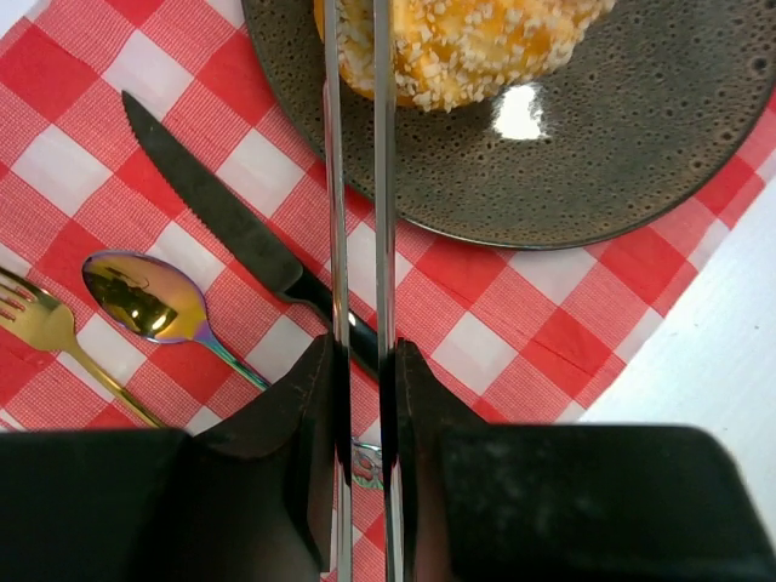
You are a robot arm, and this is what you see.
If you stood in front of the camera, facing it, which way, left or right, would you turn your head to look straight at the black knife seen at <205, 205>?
right
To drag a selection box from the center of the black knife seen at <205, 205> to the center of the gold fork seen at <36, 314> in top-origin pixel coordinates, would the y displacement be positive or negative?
positive
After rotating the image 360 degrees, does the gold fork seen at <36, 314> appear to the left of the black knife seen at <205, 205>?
yes
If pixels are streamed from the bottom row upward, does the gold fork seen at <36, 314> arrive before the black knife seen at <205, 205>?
yes
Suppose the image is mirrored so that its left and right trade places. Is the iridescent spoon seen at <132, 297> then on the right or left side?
right
